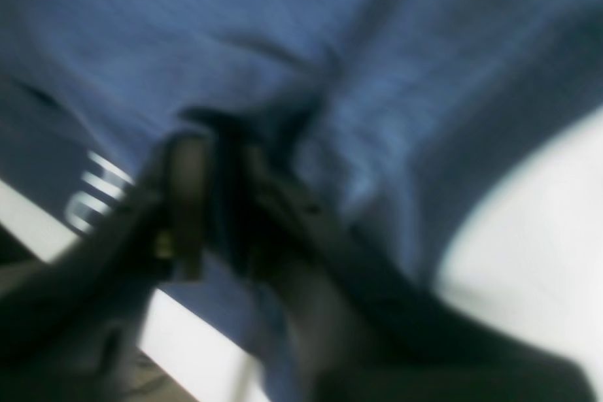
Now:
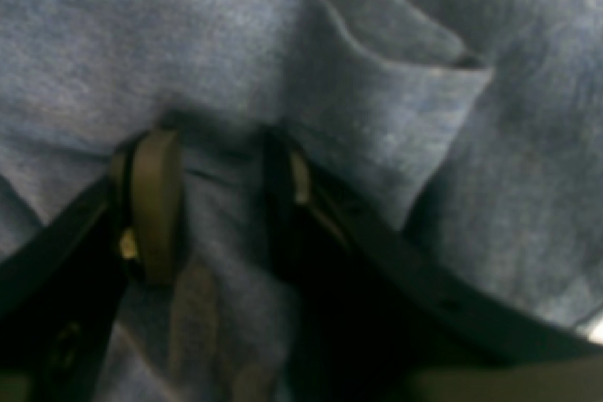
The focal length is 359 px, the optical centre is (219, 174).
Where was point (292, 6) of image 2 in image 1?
out of view
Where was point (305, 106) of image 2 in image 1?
out of view
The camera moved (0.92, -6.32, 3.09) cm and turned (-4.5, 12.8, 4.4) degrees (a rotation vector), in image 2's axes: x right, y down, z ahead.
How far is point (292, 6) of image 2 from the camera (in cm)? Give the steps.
Match in image 1: out of view, so can't triangulate
Estimated depth ~ 9.7 cm
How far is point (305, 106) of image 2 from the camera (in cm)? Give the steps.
Match in image 1: out of view, so can't triangulate
Estimated depth ~ 10.0 cm
